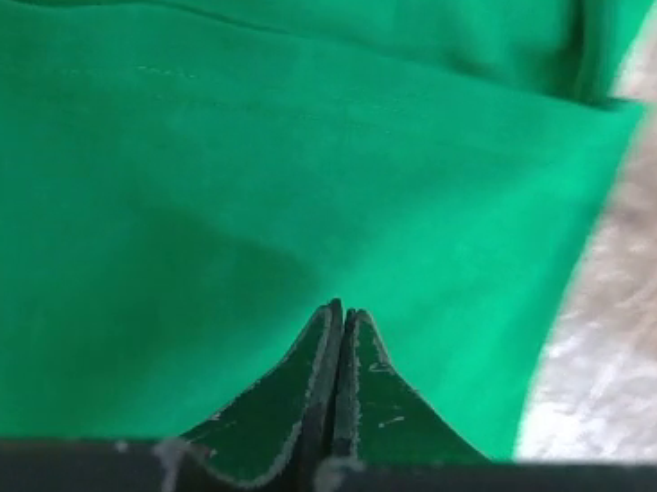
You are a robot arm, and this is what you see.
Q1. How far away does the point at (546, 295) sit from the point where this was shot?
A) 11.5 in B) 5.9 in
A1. A) 11.5 in

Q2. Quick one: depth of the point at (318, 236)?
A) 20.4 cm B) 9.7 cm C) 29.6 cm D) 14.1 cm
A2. A) 20.4 cm

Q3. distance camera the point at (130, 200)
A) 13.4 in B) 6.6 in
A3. B) 6.6 in

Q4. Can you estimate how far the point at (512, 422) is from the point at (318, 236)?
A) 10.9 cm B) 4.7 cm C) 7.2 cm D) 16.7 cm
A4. D) 16.7 cm

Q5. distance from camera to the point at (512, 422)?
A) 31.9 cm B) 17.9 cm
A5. A) 31.9 cm

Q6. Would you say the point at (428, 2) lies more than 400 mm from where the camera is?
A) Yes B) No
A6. B) No

